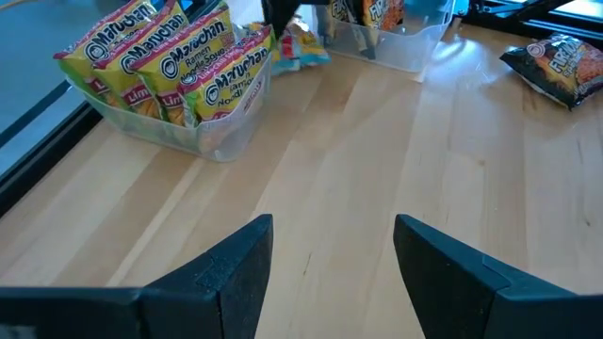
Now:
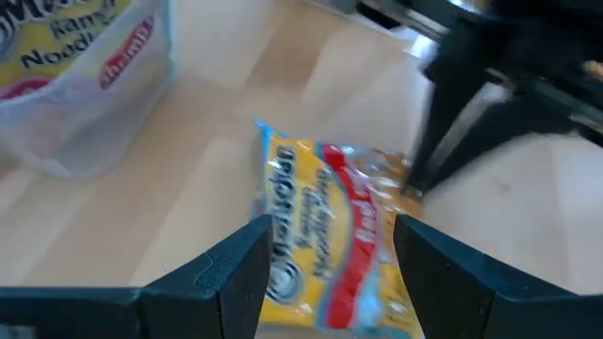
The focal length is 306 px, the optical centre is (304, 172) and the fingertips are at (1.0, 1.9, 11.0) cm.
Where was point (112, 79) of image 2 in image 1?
[245, 109]
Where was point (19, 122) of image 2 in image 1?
[209, 131]
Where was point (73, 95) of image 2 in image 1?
[232, 118]
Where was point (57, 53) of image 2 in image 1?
[229, 99]
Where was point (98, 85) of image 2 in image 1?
[241, 112]
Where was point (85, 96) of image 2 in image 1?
[237, 118]
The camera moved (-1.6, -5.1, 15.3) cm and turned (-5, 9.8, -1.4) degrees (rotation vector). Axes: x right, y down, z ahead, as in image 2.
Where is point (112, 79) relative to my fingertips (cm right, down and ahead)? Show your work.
Same point in image 1: (245, 109)
Lens distortion: small
With the camera's turn undone = (245, 109) rotated by (5, -9.8, 1.4) degrees = (188, 74)
Disparity in x = 188 − 112 = 76 px
Pixels from centre = 188 − 304 = -116 px
Depth = (focal length × move right − pixels from centre × move ahead) ÷ disparity = (306 × (-1.6) − (-116) × 15.3) ÷ 76 = (-489.6 − (-1774.8)) ÷ 76 = 1285.2 ÷ 76 = 16.9 cm
Right of the camera = (x − centre x) × depth ÷ focal length = (112 − 304) × 16.9 ÷ 306 = -10.6 cm
Down from the camera = (y − centre y) × depth ÷ focal length = (79 − 172) × 16.9 ÷ 306 = -5.1 cm
From the fingertips = (right, down, depth) − fingertips = (-10.6, -5.1, 16.9) − (1.0, 1.9, 11.0) = (-11.6, -7.0, 5.9) cm
Would closing now pinch that exact spot? no
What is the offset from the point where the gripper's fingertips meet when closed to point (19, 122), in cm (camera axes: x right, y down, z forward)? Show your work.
Same point in image 1: (209, 131)
Lens distortion: small
With the camera's turn undone = (209, 131) rotated by (5, -9.8, 1.4) degrees = (147, 96)
Disparity in x = 147 − 19 = 128 px
Pixels from centre = 147 − 304 = -157 px
Depth = (focal length × move right − pixels from centre × move ahead) ÷ disparity = (306 × (-1.6) − (-157) × 15.3) ÷ 128 = (-489.6 − (-2402.1)) ÷ 128 = 1912.5 ÷ 128 = 14.9 cm
Right of the camera ≈ -14.1 cm
Down from the camera ≈ -2.5 cm
From the fingertips = (right, down, depth) − fingertips = (-14.1, -2.5, 14.9) − (1.0, 1.9, 11.0) = (-15.1, -4.4, 3.9) cm
Would closing now pinch that exact spot? no
